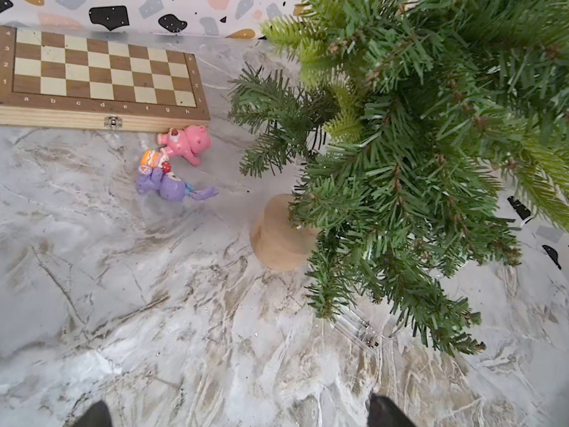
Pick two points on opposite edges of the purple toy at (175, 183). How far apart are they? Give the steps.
Real size ≈ 8.7 cm
Endpoints: (137, 173), (215, 195)
Apparent size = √((215 − 137)² + (195 − 173)²) = 81 px
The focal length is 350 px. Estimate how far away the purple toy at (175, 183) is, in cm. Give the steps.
Depth = focal length × real size ÷ apparent size = 350 × 8.7 ÷ 81 = 37.6 cm
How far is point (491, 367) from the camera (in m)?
0.46
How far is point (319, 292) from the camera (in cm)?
19.5
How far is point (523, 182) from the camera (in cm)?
22.7
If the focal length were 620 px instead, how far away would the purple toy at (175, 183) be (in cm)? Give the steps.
Depth = focal length × real size ÷ apparent size = 620 × 8.7 ÷ 81 = 66.6 cm
